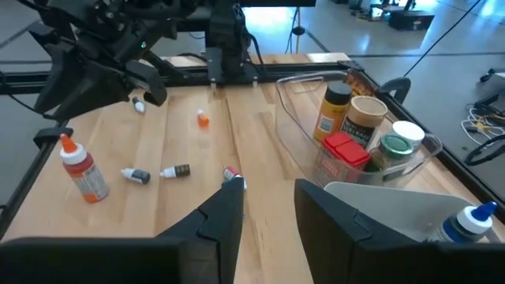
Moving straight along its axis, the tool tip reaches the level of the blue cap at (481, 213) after 12.5 cm.
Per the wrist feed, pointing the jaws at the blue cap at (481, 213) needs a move down.
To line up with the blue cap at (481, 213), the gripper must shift right.
